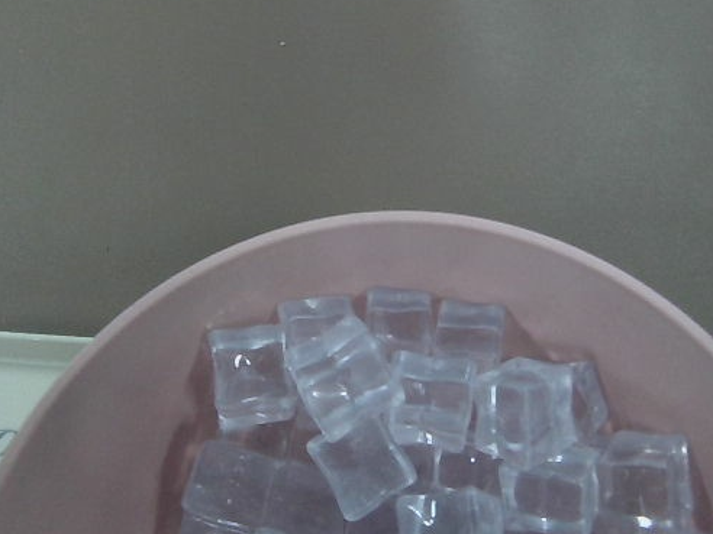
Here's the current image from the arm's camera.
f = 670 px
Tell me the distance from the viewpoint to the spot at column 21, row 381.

26.9 centimeters.

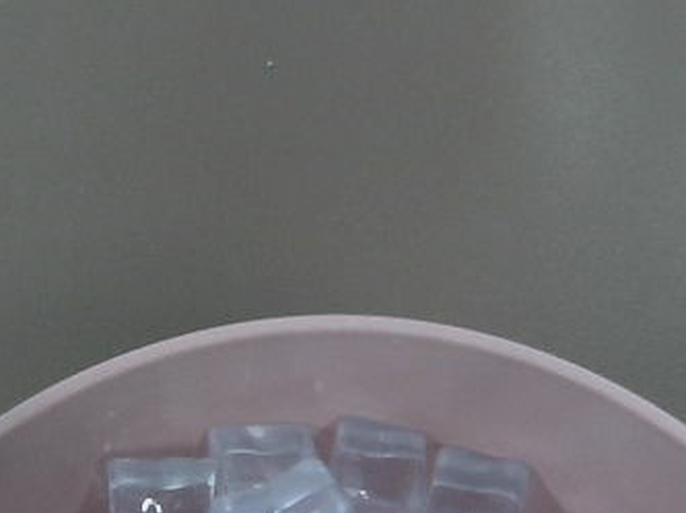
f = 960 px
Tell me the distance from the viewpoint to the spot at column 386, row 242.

30.9 centimeters.

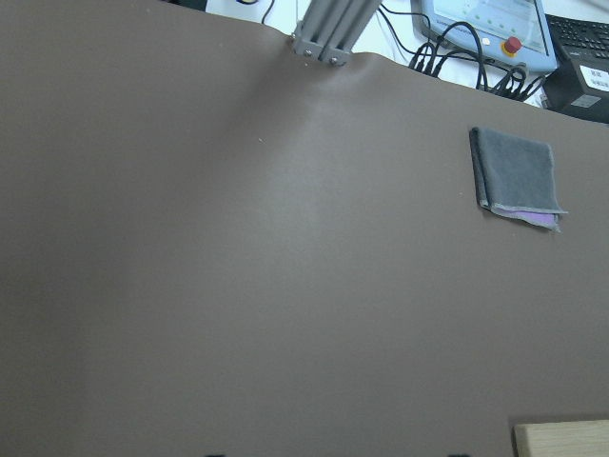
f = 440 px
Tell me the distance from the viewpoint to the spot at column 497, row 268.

50.7 centimeters.

